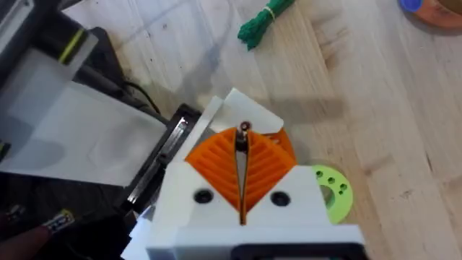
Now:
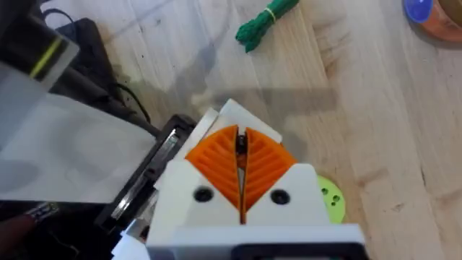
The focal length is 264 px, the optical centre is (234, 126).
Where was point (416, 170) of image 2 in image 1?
[422, 156]
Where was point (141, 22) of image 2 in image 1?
[148, 28]
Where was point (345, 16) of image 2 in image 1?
[341, 10]
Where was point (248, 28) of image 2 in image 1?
[249, 27]
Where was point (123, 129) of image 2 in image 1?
[136, 114]
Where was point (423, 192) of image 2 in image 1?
[430, 177]
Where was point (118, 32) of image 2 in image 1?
[128, 39]
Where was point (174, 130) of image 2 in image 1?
[182, 118]
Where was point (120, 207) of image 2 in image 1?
[135, 192]
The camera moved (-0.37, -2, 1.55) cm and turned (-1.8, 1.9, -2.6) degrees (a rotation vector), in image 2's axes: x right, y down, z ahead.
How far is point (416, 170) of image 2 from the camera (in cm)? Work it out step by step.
In image 1: (422, 156)
Lens distortion: small
Corrected for the turn = (422, 156) rotated by (1.8, -1.9, 2.6) degrees = (407, 155)
Disparity in y = 155 − 170 = -15 px
Pixels from centre = 155 − 126 = 29 px
Depth = (focal length × move down − pixels from centre × move ahead) / disparity = (264 × (-2) − 29 × 1.55) / (-15) = (-528 − 44.95) / (-15) = -572.95 / (-15) = 38.2 cm
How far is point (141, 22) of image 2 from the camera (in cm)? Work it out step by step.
In image 1: (148, 28)
Lens distortion: small
Corrected for the turn = (148, 28) rotated by (1.8, -1.9, 2.6) degrees = (142, 13)
Disparity in y = 13 − 22 = -9 px, too small to triangulate
Depth by eye ≈ 37.4 cm
